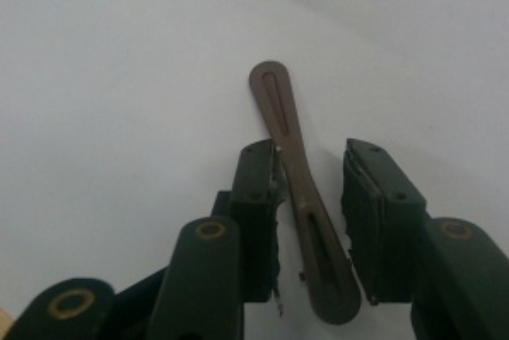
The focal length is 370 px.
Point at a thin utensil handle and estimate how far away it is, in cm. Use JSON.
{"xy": [333, 291], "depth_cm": 10.5}
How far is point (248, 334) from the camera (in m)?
0.110
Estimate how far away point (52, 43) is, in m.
0.137
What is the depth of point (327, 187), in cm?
11.7
